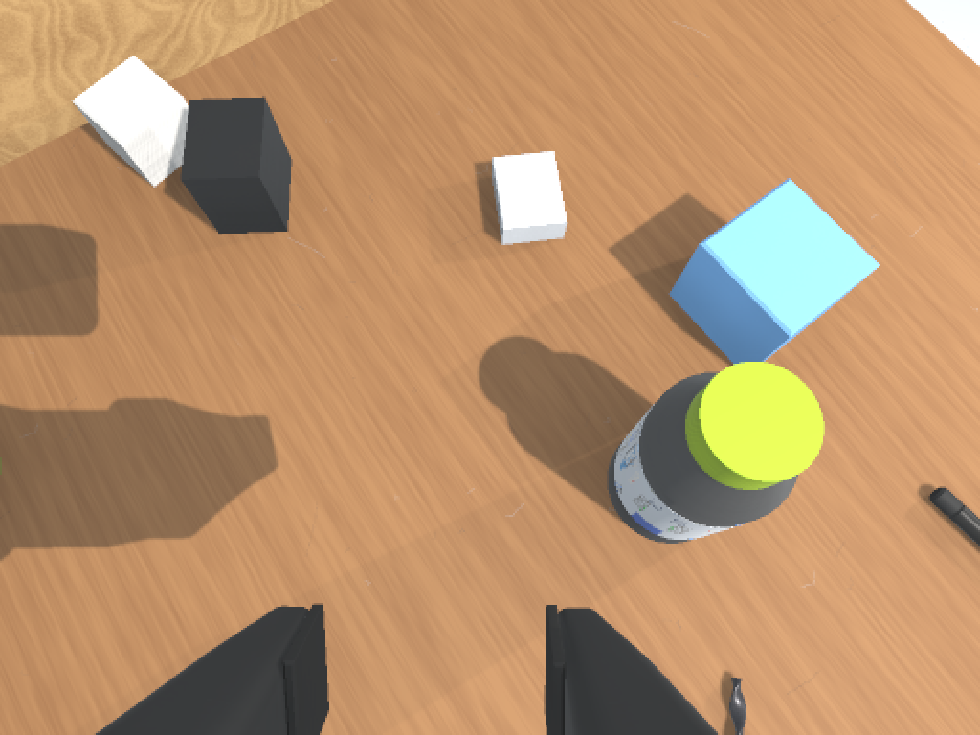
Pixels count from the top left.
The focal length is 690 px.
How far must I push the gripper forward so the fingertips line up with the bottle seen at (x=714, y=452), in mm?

~70 millimetres.

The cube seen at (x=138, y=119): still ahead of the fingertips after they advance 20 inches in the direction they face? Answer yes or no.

No.

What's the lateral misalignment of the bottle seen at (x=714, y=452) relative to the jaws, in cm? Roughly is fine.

Right 6 centimetres.

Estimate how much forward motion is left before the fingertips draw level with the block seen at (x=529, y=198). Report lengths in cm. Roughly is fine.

~20 centimetres.

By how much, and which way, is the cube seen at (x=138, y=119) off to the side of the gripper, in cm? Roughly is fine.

Left 13 centimetres.

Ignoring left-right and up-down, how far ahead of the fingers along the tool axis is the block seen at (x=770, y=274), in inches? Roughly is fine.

~6 inches.

